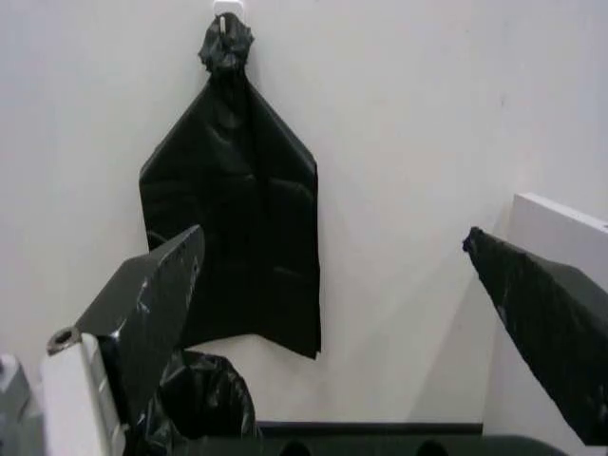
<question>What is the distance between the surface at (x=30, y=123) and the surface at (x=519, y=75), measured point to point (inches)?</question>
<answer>32.1 inches</answer>
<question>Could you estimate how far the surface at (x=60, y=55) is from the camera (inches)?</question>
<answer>19.8 inches</answer>
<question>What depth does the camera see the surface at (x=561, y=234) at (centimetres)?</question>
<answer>40.6 centimetres</answer>
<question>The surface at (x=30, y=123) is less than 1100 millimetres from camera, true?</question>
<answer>yep</answer>
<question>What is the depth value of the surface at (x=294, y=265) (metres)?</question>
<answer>0.515 metres</answer>
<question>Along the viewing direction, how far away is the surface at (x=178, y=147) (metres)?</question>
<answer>0.499 metres</answer>
